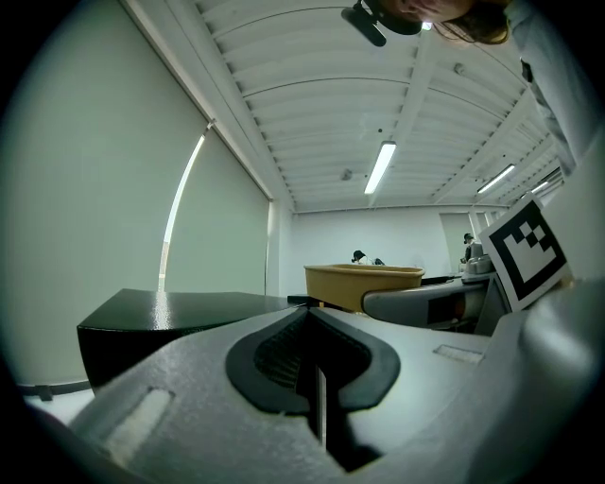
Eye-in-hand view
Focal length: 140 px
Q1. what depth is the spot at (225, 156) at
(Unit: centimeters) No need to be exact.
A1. about 141 cm

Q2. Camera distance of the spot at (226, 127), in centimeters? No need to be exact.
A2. about 120 cm

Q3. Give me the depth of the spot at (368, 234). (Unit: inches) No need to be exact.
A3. about 129 in

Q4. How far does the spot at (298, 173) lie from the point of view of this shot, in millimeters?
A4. about 2534 mm

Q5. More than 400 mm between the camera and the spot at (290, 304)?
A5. no

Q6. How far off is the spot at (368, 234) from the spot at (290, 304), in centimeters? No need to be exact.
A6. about 340 cm

